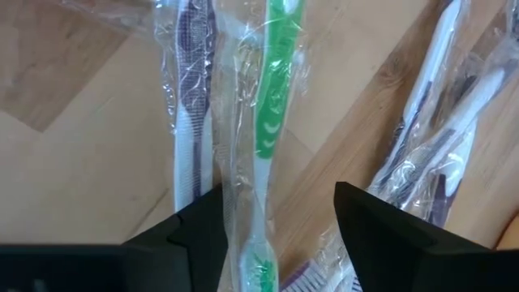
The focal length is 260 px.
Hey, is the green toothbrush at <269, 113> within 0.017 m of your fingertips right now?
No.
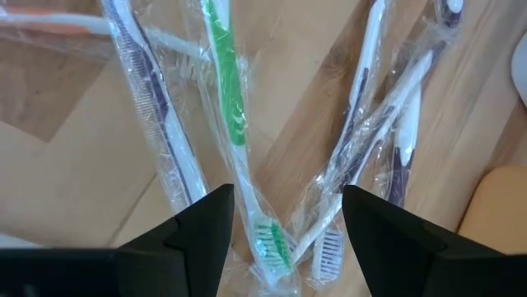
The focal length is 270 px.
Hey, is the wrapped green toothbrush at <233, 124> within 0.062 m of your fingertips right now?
Yes.
